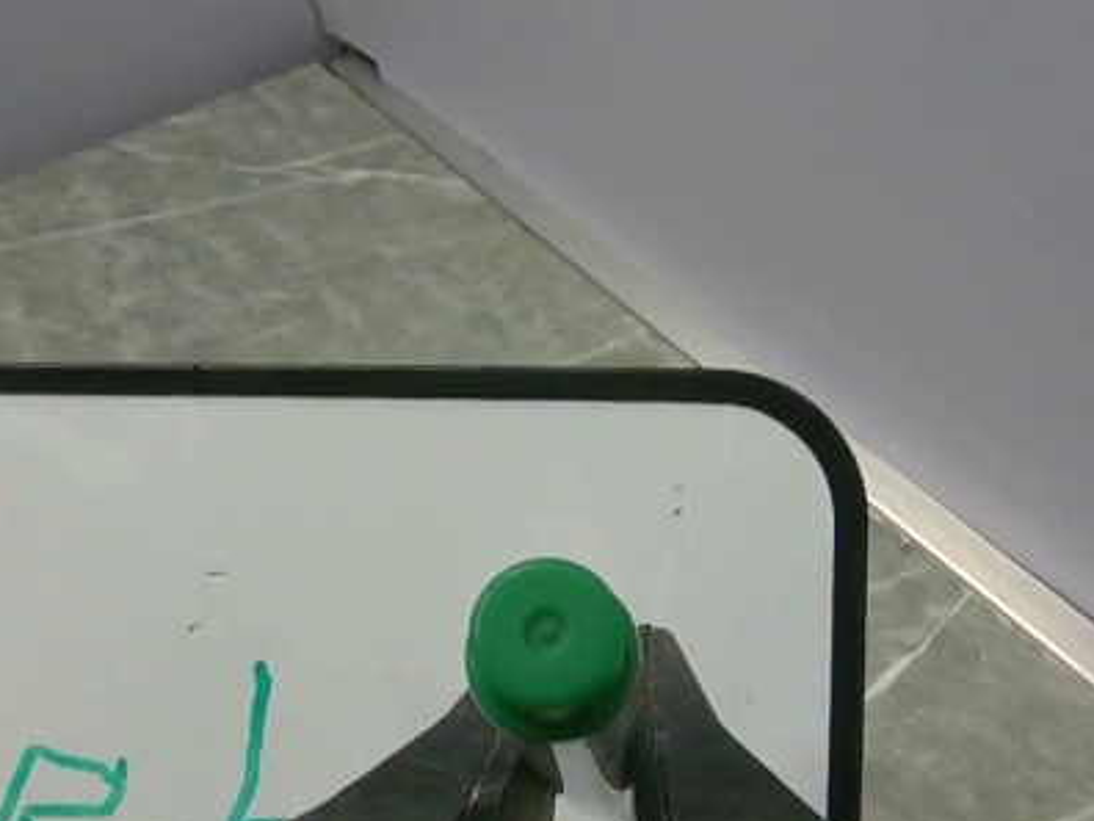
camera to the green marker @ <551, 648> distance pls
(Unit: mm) 92 mm
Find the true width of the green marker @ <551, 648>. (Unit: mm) 15 mm
